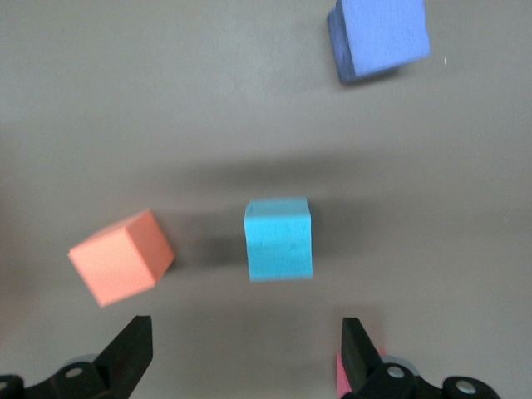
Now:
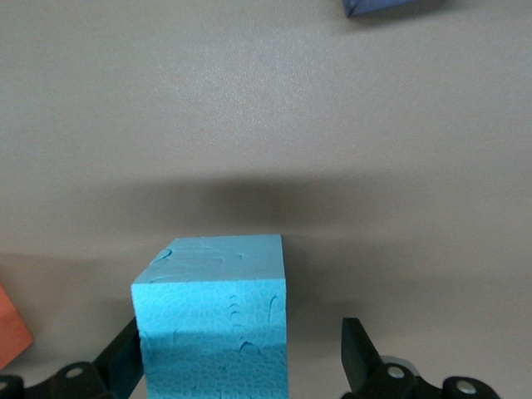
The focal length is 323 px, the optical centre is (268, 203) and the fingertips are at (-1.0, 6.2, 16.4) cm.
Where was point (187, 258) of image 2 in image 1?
[263, 208]
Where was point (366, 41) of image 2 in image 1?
[351, 95]
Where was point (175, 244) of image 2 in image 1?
[253, 203]
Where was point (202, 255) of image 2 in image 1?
[268, 207]
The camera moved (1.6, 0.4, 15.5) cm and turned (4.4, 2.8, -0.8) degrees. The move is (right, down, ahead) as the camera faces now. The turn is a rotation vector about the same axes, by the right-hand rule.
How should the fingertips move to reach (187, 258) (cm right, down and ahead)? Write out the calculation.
Same point in image 1: (263, 208)
Lens distortion: small
Corrected for the turn = (263, 208) rotated by (-4.4, -2.8, 0.8) degrees = (247, 233)
Shift in x = 247 - 187 = 60 px
Pixels from centre = 247 - 268 = -21 px
Depth = (focal length × move right - pixels from centre × move ahead) / shift = (323 × 1.6 - (-21) × 15.5) / 60 = (516.8 - (-325.5)) / 60 = 842.3 / 60 = 14.0 cm
Right of the camera = (x - centre x) × depth / focal length = (187 - 268) × 14.0 / 323 = -3.5 cm
Down from the camera = (y - centre y) × depth / focal length = (258 - 203) × 14.0 / 323 = 2.4 cm
From the fingertips = (right, down, depth) - fingertips = (-3.5, 2.4, 14.0) - (-1.0, 6.2, 16.4) = (-2.5, -3.8, -2.4) cm
If I closed now, would that point be between the fingertips? no
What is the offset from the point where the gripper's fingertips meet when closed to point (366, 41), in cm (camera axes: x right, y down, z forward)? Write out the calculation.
Same point in image 1: (351, 95)
Lens distortion: small
Corrected for the turn = (351, 95) rotated by (-4.4, -2.8, 0.8) degrees = (334, 124)
Shift in y = 124 - 41 = 83 px
Pixels from centre = 124 - 203 = -79 px
Depth = (focal length × move down - pixels from centre × move ahead) / shift = (323 × 0.4 - (-79) × 15.5) / 83 = (129.2 - (-1224.5)) / 83 = 1353.7 / 83 = 16.3 cm
Right of the camera = (x - centre x) × depth / focal length = (366 - 268) × 16.3 / 323 = 4.9 cm
Down from the camera = (y - centre y) × depth / focal length = (41 - 203) × 16.3 / 323 = -8.2 cm
From the fingertips = (right, down, depth) - fingertips = (4.9, -8.2, 16.3) - (-1.0, 6.2, 16.4) = (5.9, -14.4, -0.1) cm
If I closed now, would that point be between the fingertips? no
